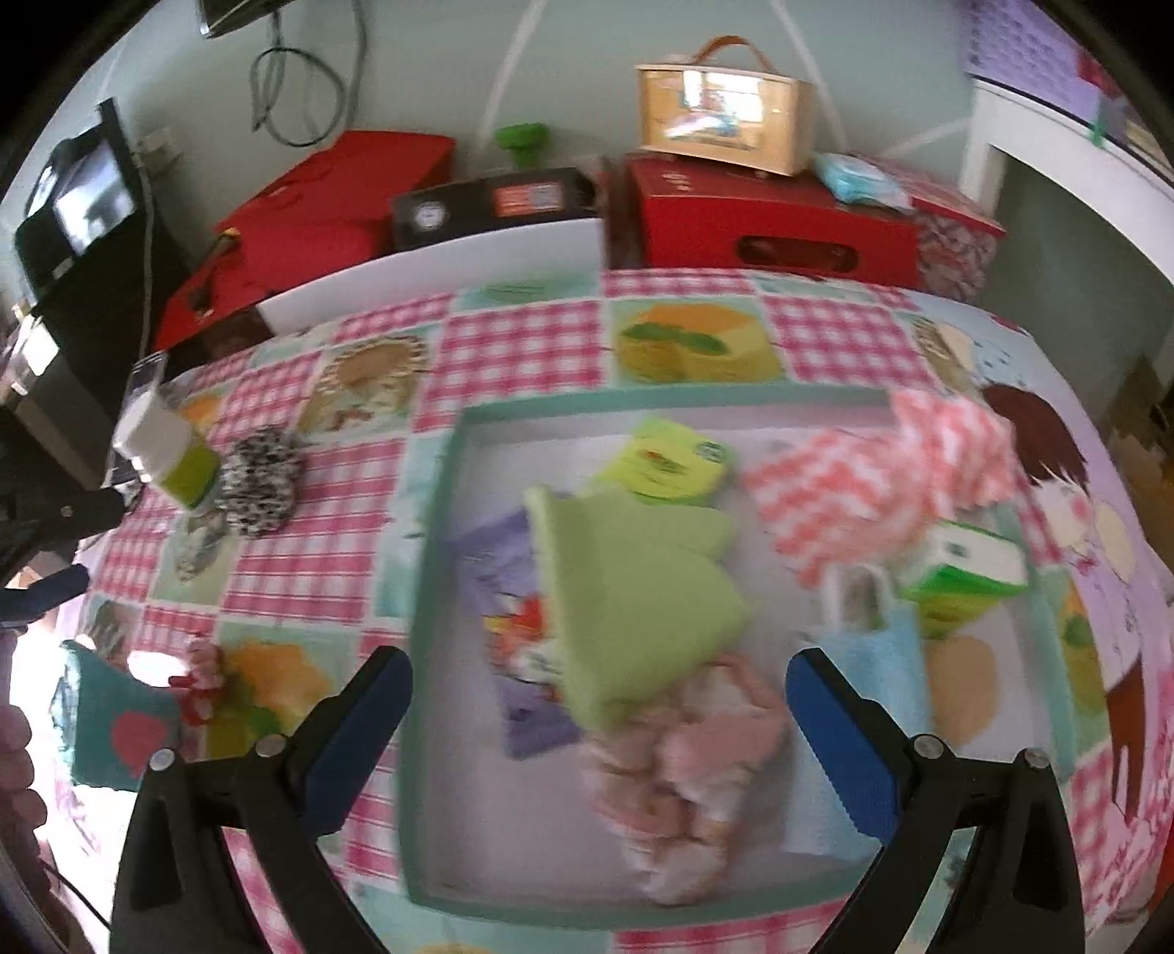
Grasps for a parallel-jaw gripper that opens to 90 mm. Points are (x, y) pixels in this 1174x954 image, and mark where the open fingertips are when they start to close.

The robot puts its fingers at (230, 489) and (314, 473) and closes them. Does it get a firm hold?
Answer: Yes

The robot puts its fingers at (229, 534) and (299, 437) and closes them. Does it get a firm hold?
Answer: Yes

